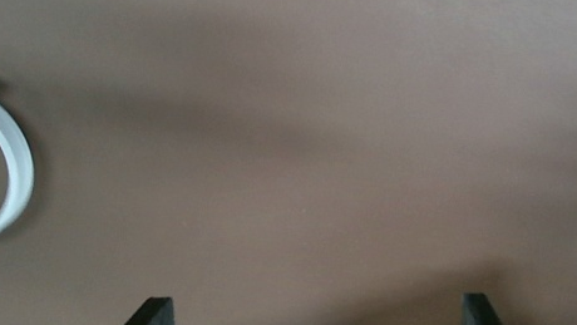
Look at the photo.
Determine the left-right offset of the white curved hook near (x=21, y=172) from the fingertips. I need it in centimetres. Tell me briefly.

28.9 cm to the left, roughly.

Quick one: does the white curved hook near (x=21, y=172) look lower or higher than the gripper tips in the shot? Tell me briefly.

The white curved hook near (x=21, y=172) is higher in the shot.

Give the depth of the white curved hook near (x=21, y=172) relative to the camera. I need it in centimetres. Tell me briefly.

43.7 cm from the camera.

